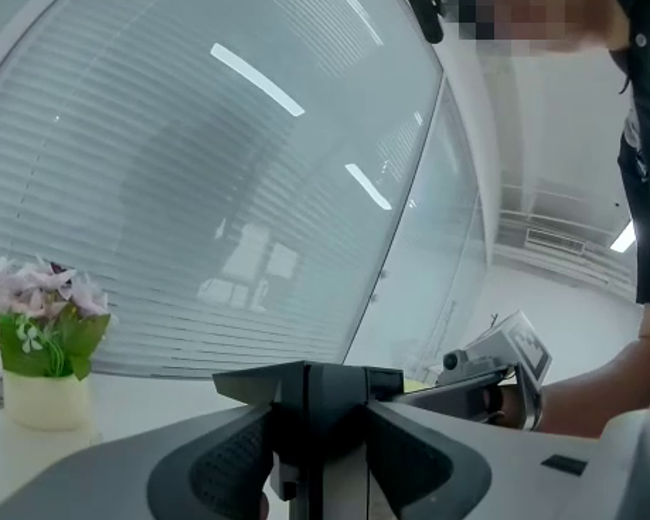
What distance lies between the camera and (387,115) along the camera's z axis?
0.675m

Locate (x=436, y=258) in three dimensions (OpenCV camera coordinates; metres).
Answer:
(0.641, -0.023, 1.165)

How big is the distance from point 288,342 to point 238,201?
385 mm

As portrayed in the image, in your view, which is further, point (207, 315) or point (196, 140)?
point (207, 315)

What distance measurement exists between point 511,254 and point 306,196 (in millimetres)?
3794

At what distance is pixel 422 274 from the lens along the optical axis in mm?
1056

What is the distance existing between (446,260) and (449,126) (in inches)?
31.53

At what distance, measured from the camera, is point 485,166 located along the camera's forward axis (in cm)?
167.9

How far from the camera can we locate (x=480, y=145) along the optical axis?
150.7 cm

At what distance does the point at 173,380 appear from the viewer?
0.331 m

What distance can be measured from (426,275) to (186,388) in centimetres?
115.3

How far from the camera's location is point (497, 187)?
2.405m

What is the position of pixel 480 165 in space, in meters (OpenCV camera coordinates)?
(1.287, -0.841, 1.556)

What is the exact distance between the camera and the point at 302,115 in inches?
18.54

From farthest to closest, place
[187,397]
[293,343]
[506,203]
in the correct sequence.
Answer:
[506,203], [293,343], [187,397]

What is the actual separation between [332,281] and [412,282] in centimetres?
54.4

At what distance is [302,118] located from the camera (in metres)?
0.473

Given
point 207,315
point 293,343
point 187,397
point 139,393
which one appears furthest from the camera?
point 293,343

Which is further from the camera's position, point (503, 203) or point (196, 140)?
point (503, 203)

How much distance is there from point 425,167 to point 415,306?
0.687 meters

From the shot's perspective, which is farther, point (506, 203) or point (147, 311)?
point (506, 203)

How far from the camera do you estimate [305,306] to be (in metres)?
0.581

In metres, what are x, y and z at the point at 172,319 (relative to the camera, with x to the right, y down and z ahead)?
(-0.300, 0.106, 0.352)
